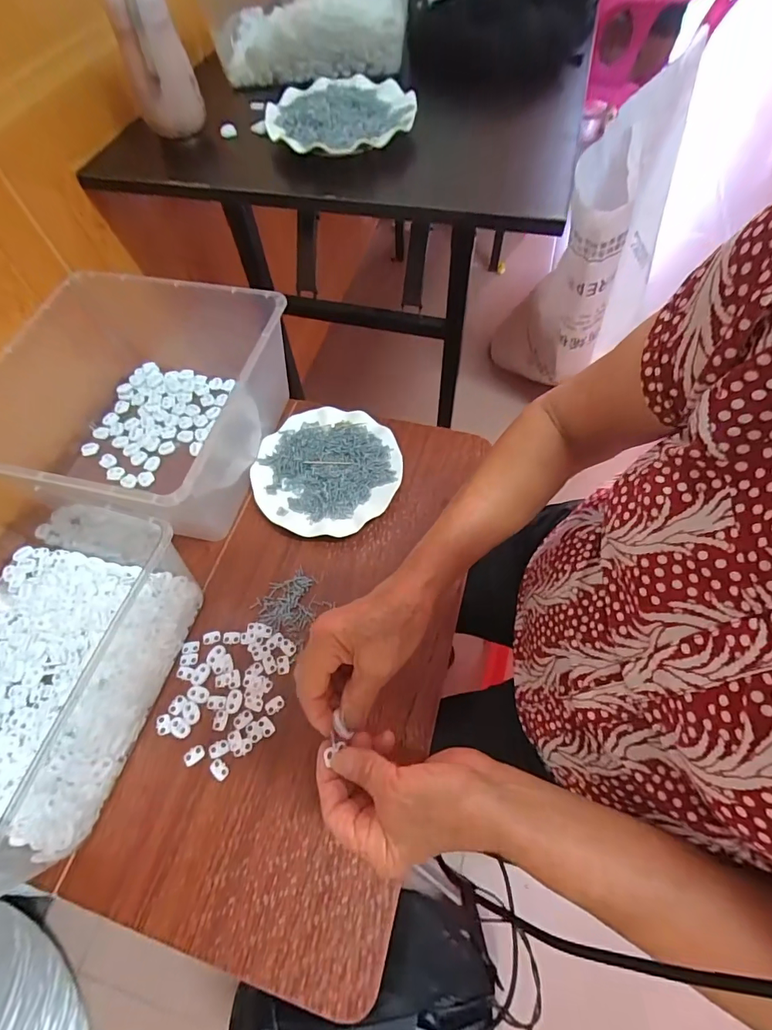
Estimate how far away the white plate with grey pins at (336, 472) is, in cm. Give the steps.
Edges: (250, 472), (403, 472)
True size ≈ 19.1 cm
Size in pixels = 403 - 250 = 153 px
Focal length ≈ 450 px
Depth = focal length * true size / size in pixels = 450 * 19.1 / 153 = 56.2 cm
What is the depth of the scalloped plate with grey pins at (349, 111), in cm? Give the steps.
Edges: (263, 123), (417, 110)
True size ≈ 19.1 cm
Size in pixels = sqrt((417 - 263)^2 + (123 - 110)^2) = 155 px
Depth = focal length * true size / size in pixels = 450 * 19.1 / 155 = 55.5 cm
